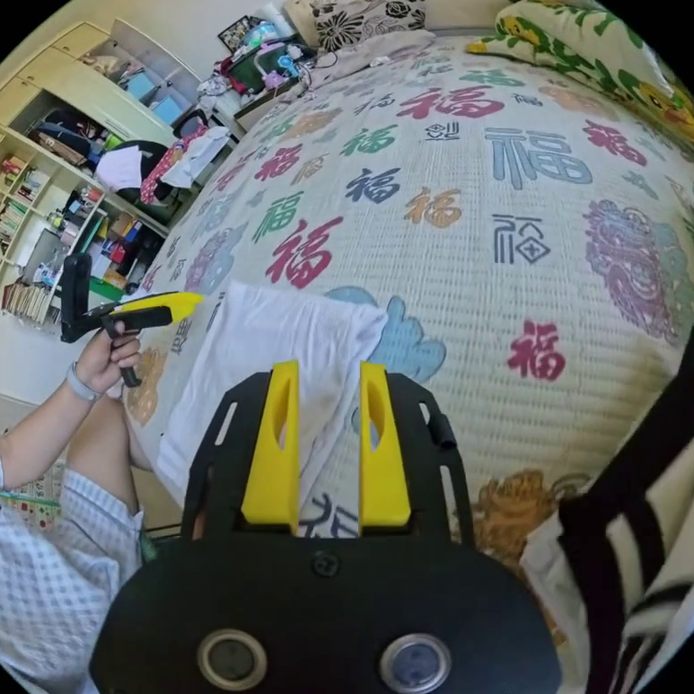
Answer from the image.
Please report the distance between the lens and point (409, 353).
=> 218 mm
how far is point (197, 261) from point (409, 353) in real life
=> 520 mm
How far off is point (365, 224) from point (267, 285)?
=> 156 mm
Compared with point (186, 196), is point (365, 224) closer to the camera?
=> yes
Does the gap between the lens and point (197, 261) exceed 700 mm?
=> no
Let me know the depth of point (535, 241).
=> 199 mm
